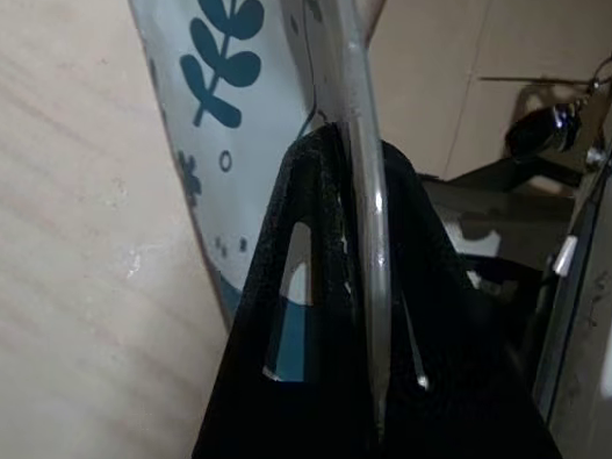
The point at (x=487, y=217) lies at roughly 79.0cm from the camera.
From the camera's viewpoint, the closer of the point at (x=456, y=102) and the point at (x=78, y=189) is the point at (x=78, y=189).
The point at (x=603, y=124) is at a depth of 42.5cm.
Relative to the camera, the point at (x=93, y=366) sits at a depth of 23.9cm.
